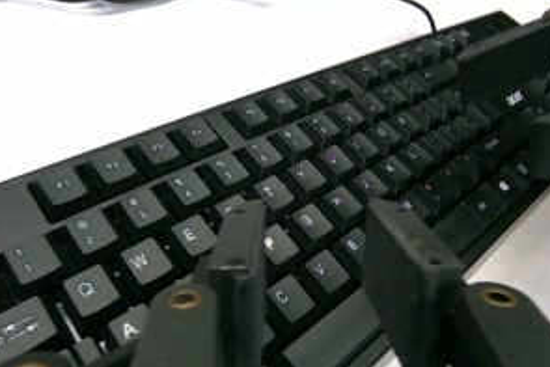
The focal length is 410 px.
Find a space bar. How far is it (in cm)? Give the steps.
Location: (323, 351)
Endpoints: (315, 327), (346, 364)
Size in pixels = sqrt((346 - 315)**2 + (364 - 327)**2) = 48 px
Real size ~ 1.6 cm
Depth = focal length * real size / size in pixels = 410 * 1.6 / 48 = 13.7 cm
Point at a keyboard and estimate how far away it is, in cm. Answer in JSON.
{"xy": [32, 265], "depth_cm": 12.5}
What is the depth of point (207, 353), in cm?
5.8
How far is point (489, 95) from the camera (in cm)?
17.7
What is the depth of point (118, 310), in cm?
12.7
